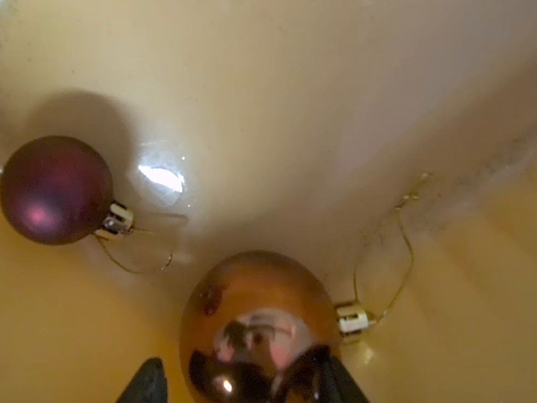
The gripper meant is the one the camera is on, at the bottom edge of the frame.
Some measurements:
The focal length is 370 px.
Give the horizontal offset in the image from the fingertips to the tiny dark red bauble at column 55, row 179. 0.057 m left.
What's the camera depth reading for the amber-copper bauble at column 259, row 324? 0.094 m.
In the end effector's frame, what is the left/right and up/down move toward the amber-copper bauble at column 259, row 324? 0.003 m right, then 0.015 m up.
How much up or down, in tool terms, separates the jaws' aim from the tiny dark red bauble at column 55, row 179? 0.040 m up.
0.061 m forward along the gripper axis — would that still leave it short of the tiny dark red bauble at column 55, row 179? No.
